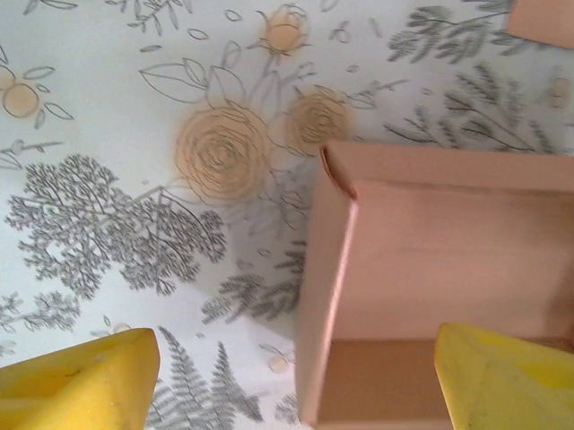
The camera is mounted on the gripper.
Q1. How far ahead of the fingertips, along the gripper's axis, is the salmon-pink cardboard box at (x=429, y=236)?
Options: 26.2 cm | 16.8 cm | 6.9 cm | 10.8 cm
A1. 6.9 cm

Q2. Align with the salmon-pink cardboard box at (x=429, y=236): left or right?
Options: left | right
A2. right

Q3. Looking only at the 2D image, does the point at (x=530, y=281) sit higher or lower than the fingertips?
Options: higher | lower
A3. higher

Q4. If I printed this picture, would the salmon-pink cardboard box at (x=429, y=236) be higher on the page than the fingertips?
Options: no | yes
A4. yes

